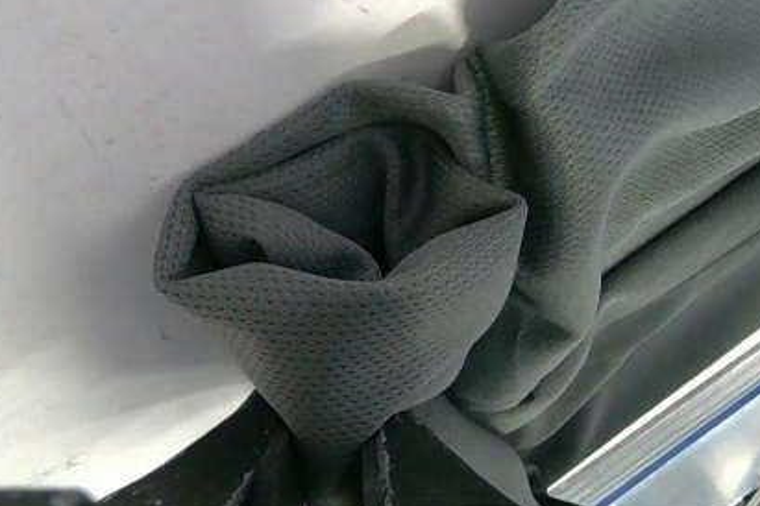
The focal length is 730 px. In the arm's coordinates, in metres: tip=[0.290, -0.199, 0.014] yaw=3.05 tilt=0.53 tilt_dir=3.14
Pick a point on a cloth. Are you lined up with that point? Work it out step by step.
Cloth: at (422, 252)
Spot straight below the gripper: (325, 348)
Error right in the image ≈ 0.009 m
Error up in the image ≈ 0.041 m
Image right, in the arm's axes = (cos(yaw), sin(yaw)) = (cos(3.05), sin(3.05)) = (-0.996, 0.091)
Image up, in the arm's axes = (-sin(yaw), cos(yaw)) = (-0.091, -0.996)
Move = error right × image right + error up × image up = 0.009 × (-0.996, 0.091) + 0.041 × (-0.091, -0.996) = (-0.013, -0.040) m
New position = tip + move = (0.290, -0.199) + (-0.013, -0.040) = (0.277, -0.239) m
Length of the move = √((-0.013)² + (-0.040)²) = 0.042 m
Lined up (within 0.02 m)? 0.042 ≥ 0.02, so no
